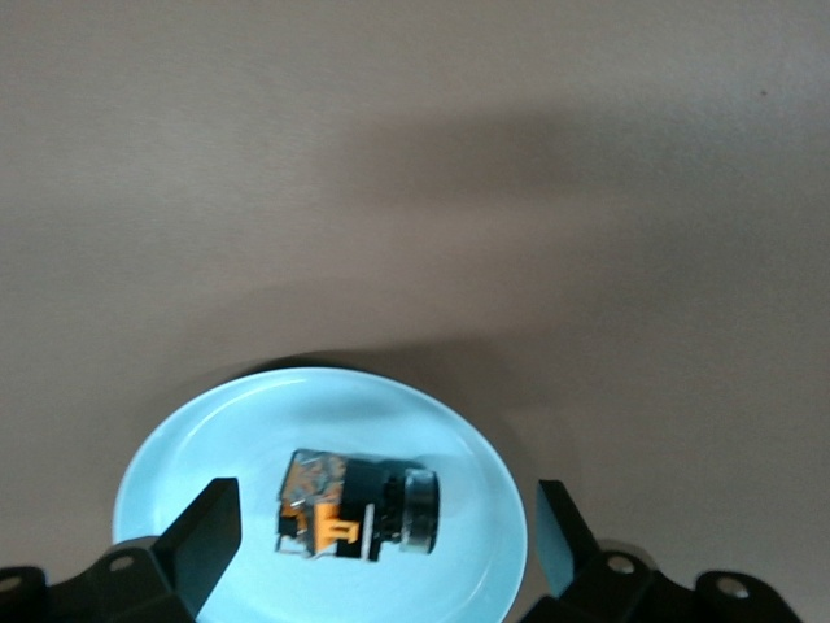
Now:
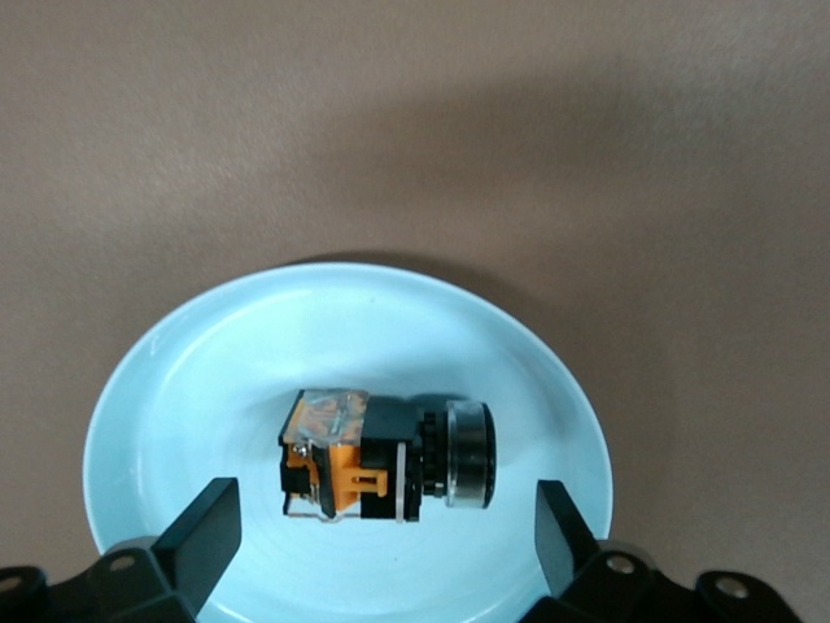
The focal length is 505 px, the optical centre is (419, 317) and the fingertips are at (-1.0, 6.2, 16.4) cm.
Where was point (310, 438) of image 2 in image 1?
[302, 496]
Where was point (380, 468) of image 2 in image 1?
[353, 521]
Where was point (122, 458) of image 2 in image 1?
[146, 505]
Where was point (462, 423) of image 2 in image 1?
[416, 488]
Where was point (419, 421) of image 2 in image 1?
[384, 483]
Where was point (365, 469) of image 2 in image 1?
[341, 520]
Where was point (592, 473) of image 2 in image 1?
[512, 534]
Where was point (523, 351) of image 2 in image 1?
[465, 434]
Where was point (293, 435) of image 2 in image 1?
[289, 493]
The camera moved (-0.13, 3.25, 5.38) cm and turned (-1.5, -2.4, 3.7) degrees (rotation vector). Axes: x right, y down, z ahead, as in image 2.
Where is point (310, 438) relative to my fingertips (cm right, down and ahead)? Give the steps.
In image 1: (302, 496)
Lens distortion: small
With the camera's turn undone = (302, 496) rotated by (1.5, 2.4, -3.7) degrees = (336, 486)
Parallax in y = 486 - 438 = 48 px
Pixels from centre = 486 - 317 = 169 px
Depth = (focal length · move down - pixels from centre · move ahead) / parallax = (505 · 3.25 - 169 · 5.38) / 48 = (1641.25 - 909.22) / 48 = 732.03 / 48 = 15.3 cm
Right of the camera = (x - centre x) · depth / focal length = (310 - 419) · 15.3 / 505 = -3.3 cm
Down from the camera = (y - centre y) · depth / focal length = (438 - 317) · 15.3 / 505 = 3.7 cm
Offset = (right, down, depth) - fingertips = (-3.3, 3.7, 15.3) - (-1.0, 6.2, 16.4) = (-2.3, -2.5, -1.1) cm
If I closed now, would that point be between the fingertips? no
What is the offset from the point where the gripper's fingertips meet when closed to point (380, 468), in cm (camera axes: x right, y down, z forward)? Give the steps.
In image 1: (353, 521)
Lens distortion: small
With the camera's turn undone = (353, 521) rotated by (1.5, 2.4, -3.7) degrees = (388, 508)
Parallax in y = 508 - 468 = 40 px
Pixels from centre = 508 - 317 = 191 px
Depth = (focal length · move down - pixels from centre · move ahead) / parallax = (505 · 3.25 - 191 · 5.38) / 40 = (1641.25 - 1027.58) / 40 = 613.67 / 40 = 15.3 cm
Right of the camera = (x - centre x) · depth / focal length = (380 - 419) · 15.3 / 505 = -1.2 cm
Down from the camera = (y - centre y) · depth / focal length = (468 - 317) · 15.3 / 505 = 4.6 cm
Offset = (right, down, depth) - fingertips = (-1.2, 4.6, 15.3) - (-1.0, 6.2, 16.4) = (-0.2, -1.6, -1.1) cm
If I closed now, would that point be between the fingertips? maybe
